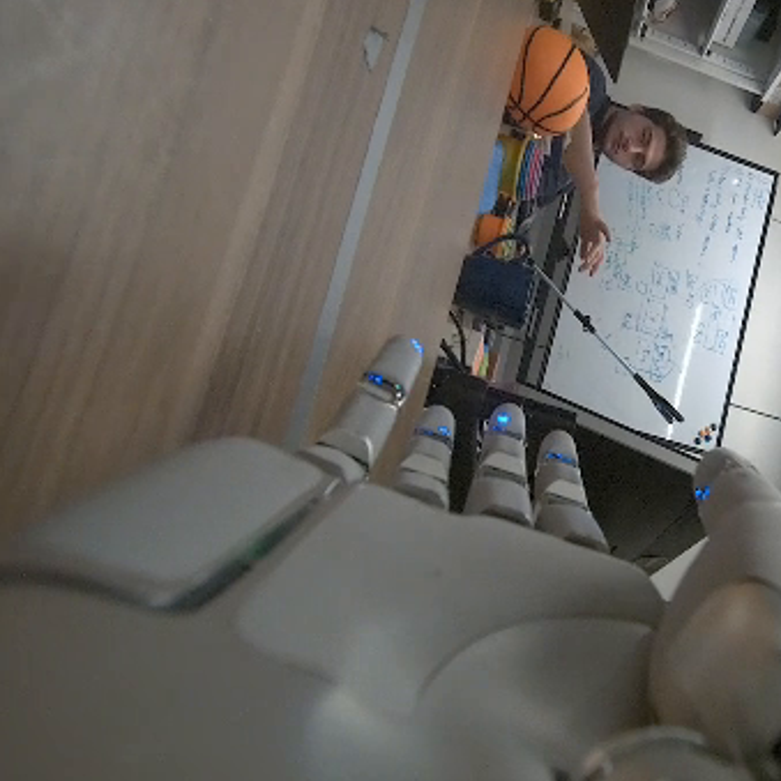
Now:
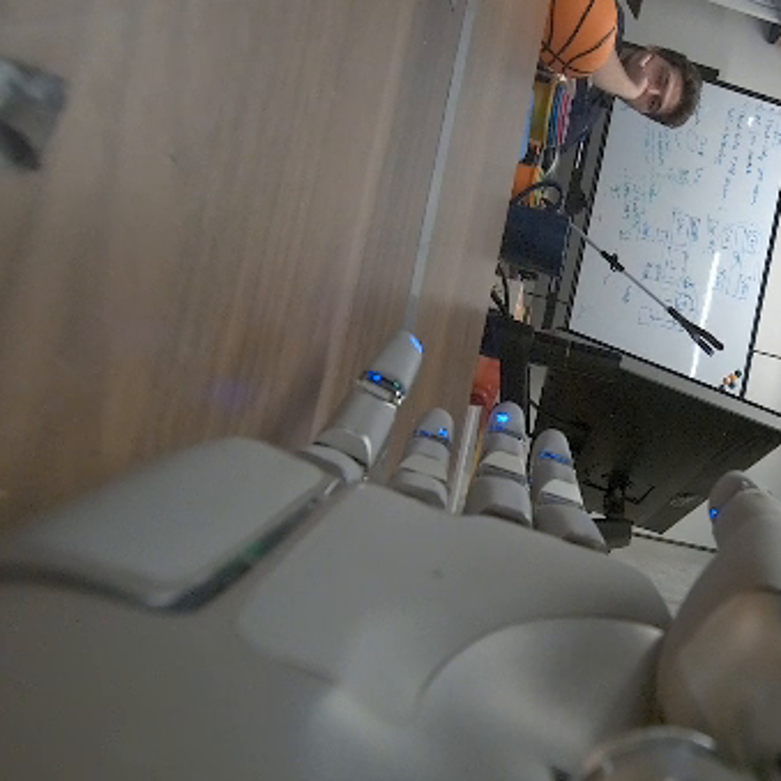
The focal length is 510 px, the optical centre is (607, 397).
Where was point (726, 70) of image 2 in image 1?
[709, 134]
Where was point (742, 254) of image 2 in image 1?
[721, 309]
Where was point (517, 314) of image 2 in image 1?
[474, 365]
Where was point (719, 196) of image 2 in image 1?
[699, 252]
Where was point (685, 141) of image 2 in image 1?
[667, 198]
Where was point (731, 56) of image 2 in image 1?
[714, 121]
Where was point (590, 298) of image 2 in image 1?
[569, 344]
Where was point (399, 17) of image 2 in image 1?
[281, 74]
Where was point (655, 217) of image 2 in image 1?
[636, 269]
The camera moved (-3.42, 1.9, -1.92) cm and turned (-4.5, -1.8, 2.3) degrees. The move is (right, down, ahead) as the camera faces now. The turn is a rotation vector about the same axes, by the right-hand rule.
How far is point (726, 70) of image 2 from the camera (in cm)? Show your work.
In image 1: (709, 134)
Lens distortion: small, but non-square pixels can throw off triangulation
Depth ≈ 238.1 cm
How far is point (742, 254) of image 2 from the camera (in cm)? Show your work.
In image 1: (721, 309)
Lens distortion: small, but non-square pixels can throw off triangulation
Depth ≈ 212.0 cm
